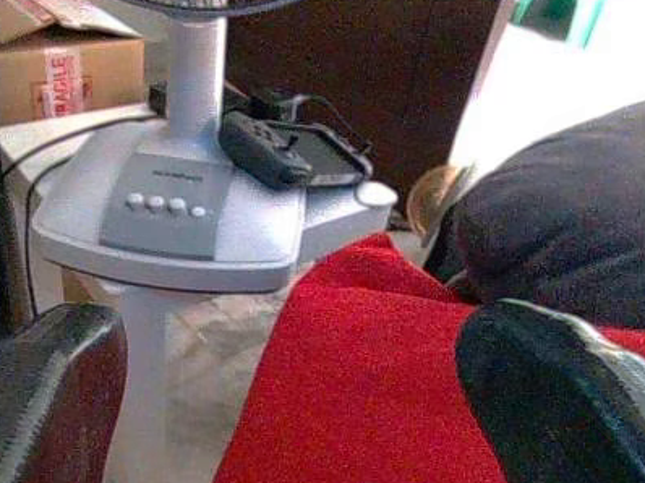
**Question:** Need to know the nearer one: the spot at (269,182) or the spot at (490,213). Answer in a sentence.
**Answer:** The closer one is the spot at (490,213).

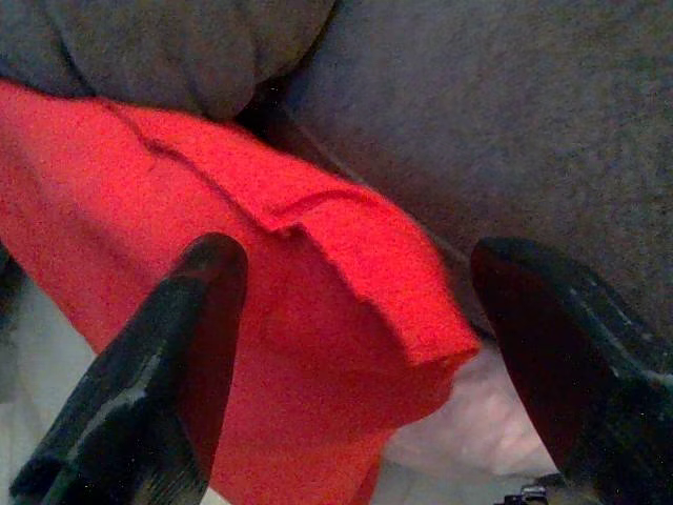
**Question:** Need to know the nearer one: the spot at (133,419) or the spot at (511,37). Answer in a sentence.
**Answer:** The closer one is the spot at (133,419).

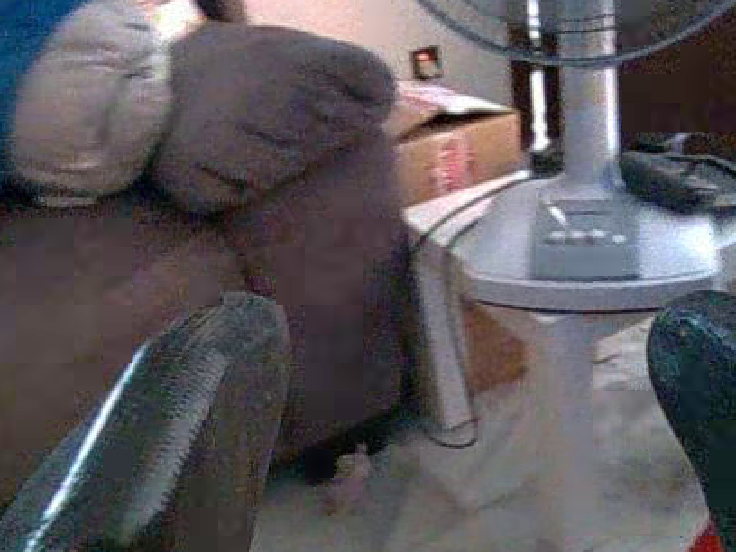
**Question:** Need to know the nearer one: the spot at (381,257) or the spot at (156,8). Answer in a sentence.
**Answer:** The closer one is the spot at (381,257).

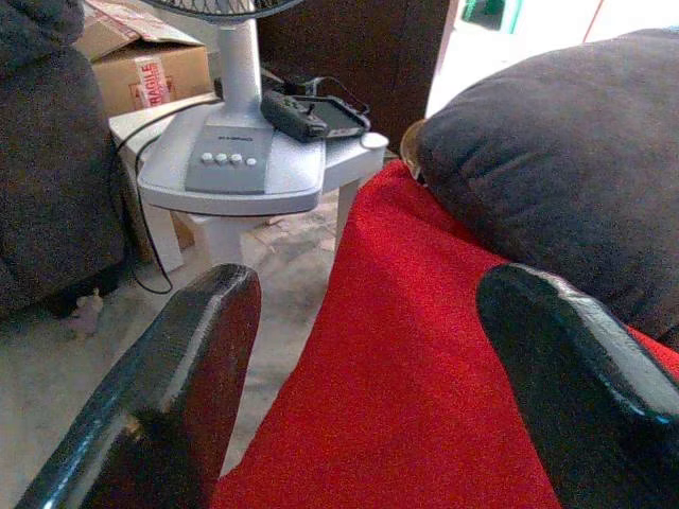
**Question:** Need to know the nearer one: the spot at (532,179) or the spot at (278,196). Answer in a sentence.
**Answer:** The closer one is the spot at (532,179).

